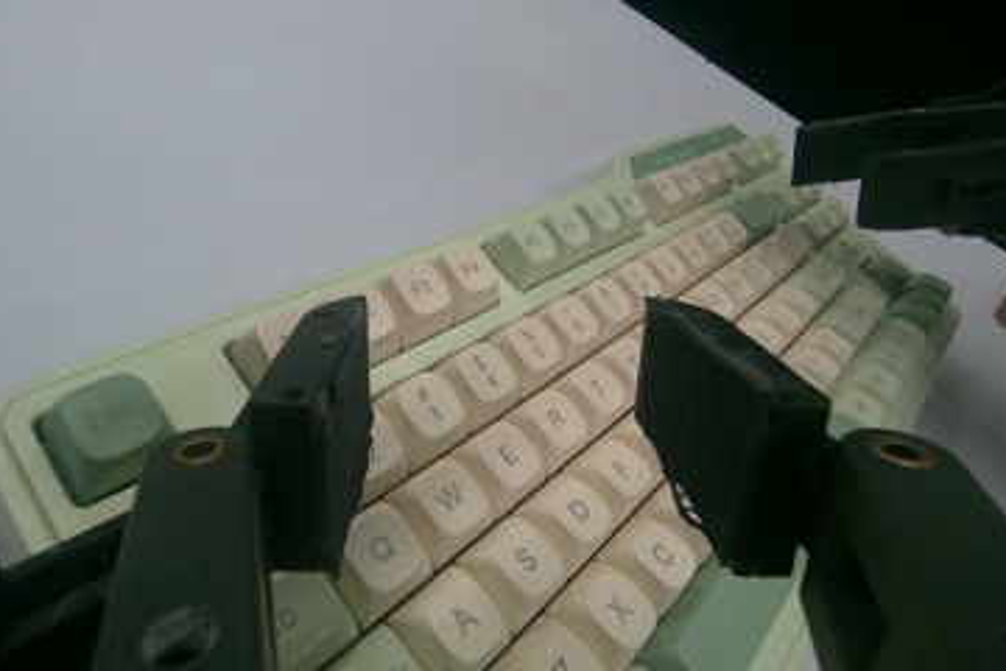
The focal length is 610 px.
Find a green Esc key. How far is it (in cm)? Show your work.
Location: (107, 426)
Edge pixels: (50, 463), (160, 408)
Size in the image = sqrt((160 - 50)^2 + (463 - 408)^2) = 123 px
True size: about 2.1 cm
Distance from the camera = focal length * true size / size in the image = 610 * 2.1 / 123 = 10.4 cm
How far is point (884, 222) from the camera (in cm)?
18.6
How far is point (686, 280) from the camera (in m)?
0.209
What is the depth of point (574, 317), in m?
0.170
